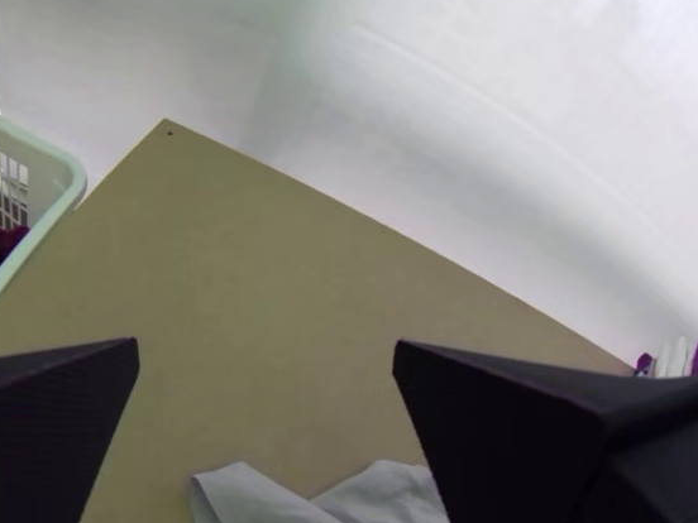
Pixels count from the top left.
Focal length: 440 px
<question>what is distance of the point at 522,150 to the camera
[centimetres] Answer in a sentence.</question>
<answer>The point at 522,150 sits about 56.7 cm away.</answer>
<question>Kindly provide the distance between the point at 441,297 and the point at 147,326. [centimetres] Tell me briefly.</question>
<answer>approx 37.1 cm</answer>
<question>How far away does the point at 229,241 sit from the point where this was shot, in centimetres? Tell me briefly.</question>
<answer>Estimated at 46.9 cm.</answer>
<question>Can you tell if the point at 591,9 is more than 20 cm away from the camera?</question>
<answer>Yes</answer>
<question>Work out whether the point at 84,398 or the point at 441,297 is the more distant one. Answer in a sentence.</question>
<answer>The more distant is the point at 441,297.</answer>
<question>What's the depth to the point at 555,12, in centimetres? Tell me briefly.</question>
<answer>Maybe 42.1 cm.</answer>
